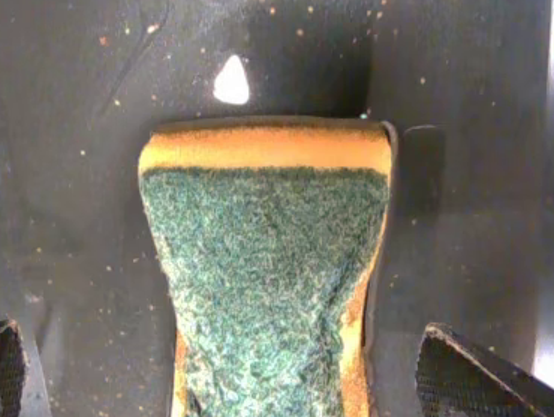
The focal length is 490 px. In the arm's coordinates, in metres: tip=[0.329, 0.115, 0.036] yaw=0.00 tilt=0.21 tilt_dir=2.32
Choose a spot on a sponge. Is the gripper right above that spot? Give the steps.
Sponge: at (264, 188)
Spot straight below the gripper: (225, 317)
Offset right in the image: about 0.008 m
Offset up in the image: about 0.029 m
Image right, in the arm's axes = (cos(yaw), sin(yaw)) = (cos(0.00), sin(0.00)) = (1.000, 0.000)
Image up, in the arm's axes = (-sin(yaw), cos(yaw)) = (0.000, 1.000)
Move = offset right * image right + offset up * image up = 0.008 * (1.000, 0.000) + 0.029 * (0.000, 1.000) = (0.008, 0.029) m
New position = tip + move = (0.329, 0.115) + (0.008, 0.029) = (0.337, 0.144) m
Distance to move = sqrt(0.008^2 + 0.029^2) = 0.030 m
Lined up (within 0.02 m)? 0.030 >= 0.02, so no
